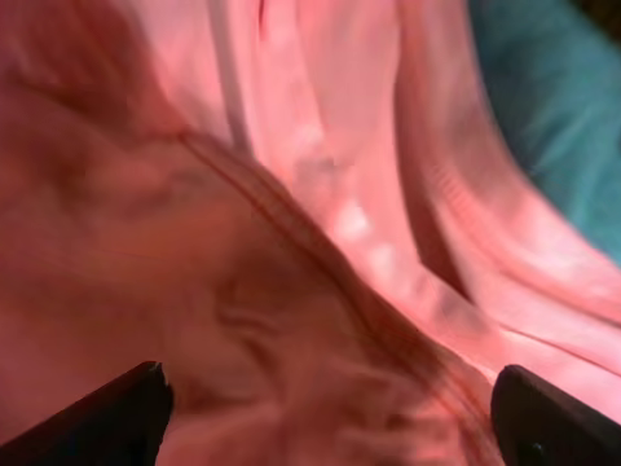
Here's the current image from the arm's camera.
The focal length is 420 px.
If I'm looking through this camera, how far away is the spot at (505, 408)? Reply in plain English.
The spot at (505, 408) lies at roughly 9 cm from the camera.

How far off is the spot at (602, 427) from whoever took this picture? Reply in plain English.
In this image, the depth of the spot at (602, 427) is roughly 6 cm.

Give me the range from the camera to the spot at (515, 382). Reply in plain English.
The spot at (515, 382) is at a depth of 8 cm.

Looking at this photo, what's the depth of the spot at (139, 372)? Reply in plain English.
The z-distance from the camera to the spot at (139, 372) is 9 cm.

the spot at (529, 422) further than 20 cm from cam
no

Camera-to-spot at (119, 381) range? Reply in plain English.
The picture puts the spot at (119, 381) at a depth of 8 cm.

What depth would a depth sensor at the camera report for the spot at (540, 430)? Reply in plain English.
The distance between the lens and the spot at (540, 430) is 7 cm.

